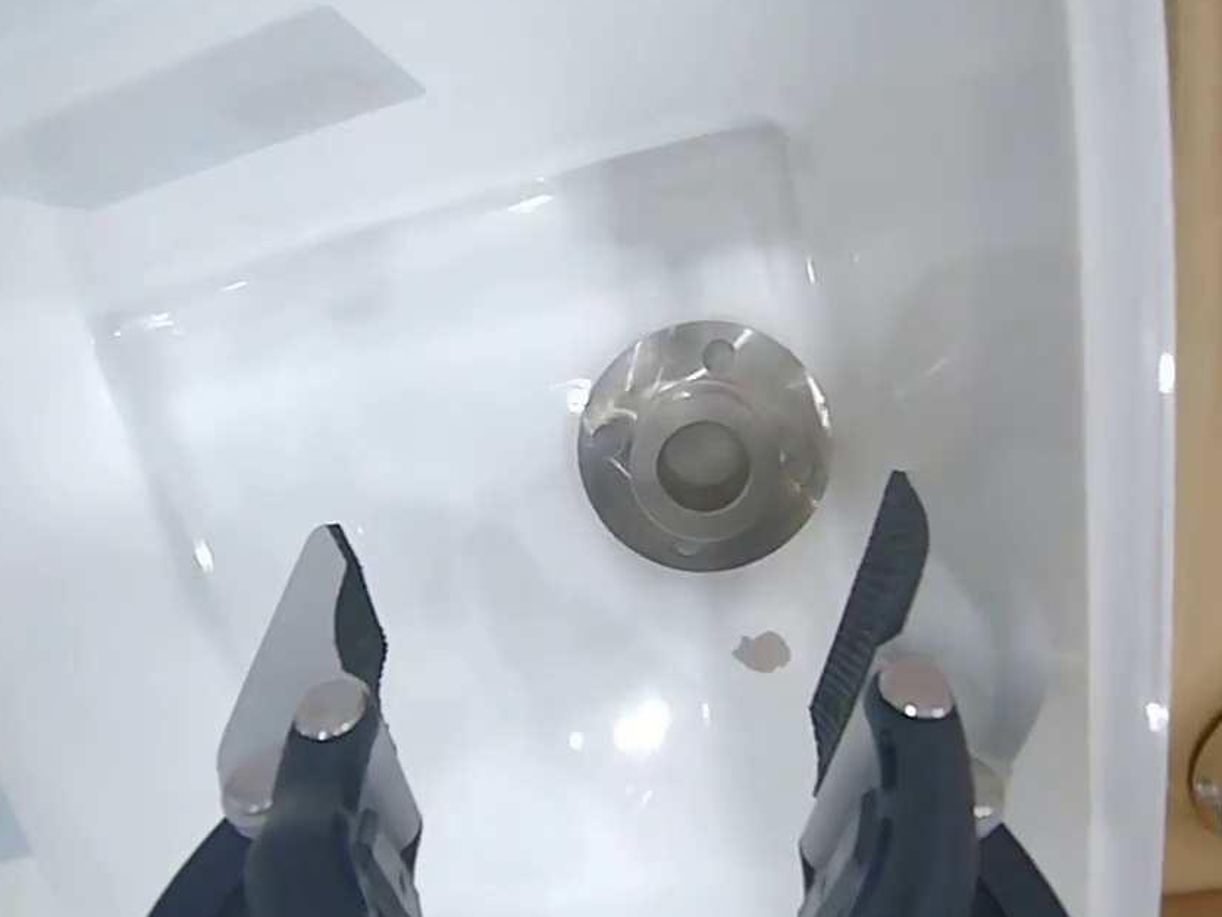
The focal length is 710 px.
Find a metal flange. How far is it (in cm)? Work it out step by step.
Pixel: (704, 457)
Edges: (577, 446), (830, 446)
Span in pixels = 830 - 577 = 253 px
True span ~ 6.1 cm
Distance from the camera = focal length * true span / span in pixels = 710 * 6.1 / 253 = 17.1 cm
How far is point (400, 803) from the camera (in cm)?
8.8
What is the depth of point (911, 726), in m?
0.080
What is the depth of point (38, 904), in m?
0.240
